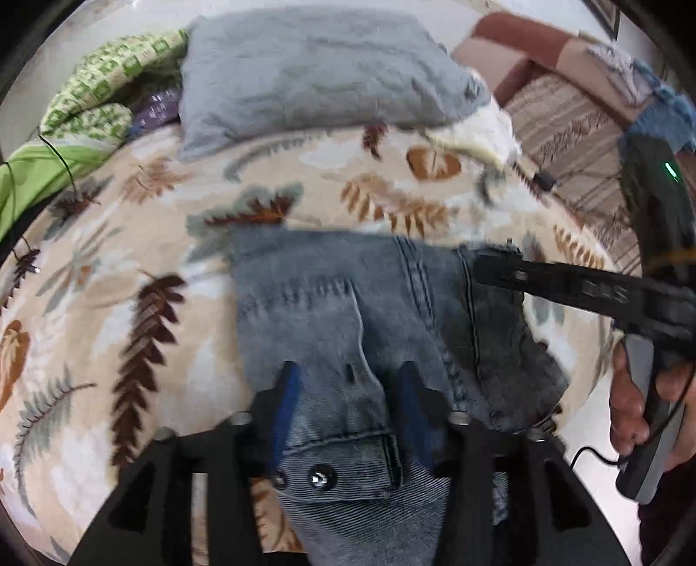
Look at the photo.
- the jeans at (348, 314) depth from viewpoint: 155 millimetres
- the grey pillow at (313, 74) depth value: 335 millimetres
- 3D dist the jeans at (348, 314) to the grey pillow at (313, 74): 439 millimetres
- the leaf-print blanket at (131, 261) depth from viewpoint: 221 millimetres
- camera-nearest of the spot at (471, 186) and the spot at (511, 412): The spot at (511, 412)
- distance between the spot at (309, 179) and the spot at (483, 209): 244 millimetres
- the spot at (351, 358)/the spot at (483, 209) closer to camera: The spot at (351, 358)
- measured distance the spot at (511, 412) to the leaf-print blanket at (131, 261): 376 millimetres
